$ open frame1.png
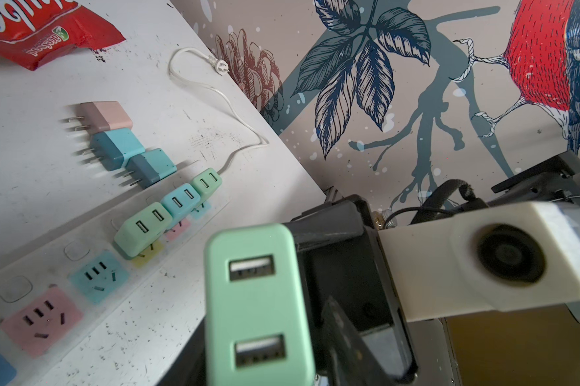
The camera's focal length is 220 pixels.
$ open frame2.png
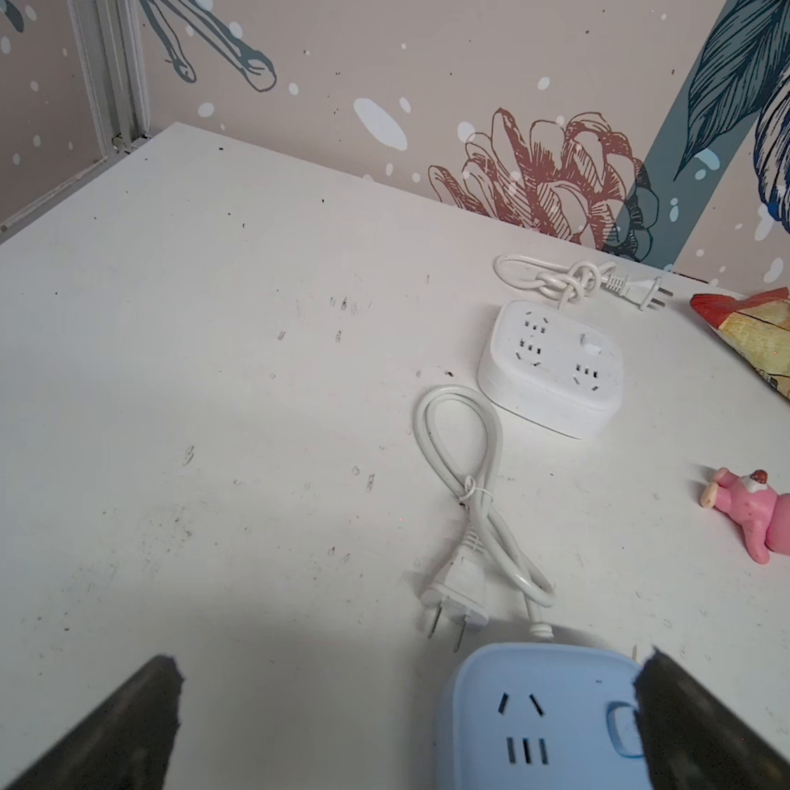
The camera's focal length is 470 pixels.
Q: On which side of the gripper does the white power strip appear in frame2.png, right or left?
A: right
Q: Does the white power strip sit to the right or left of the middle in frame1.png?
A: left
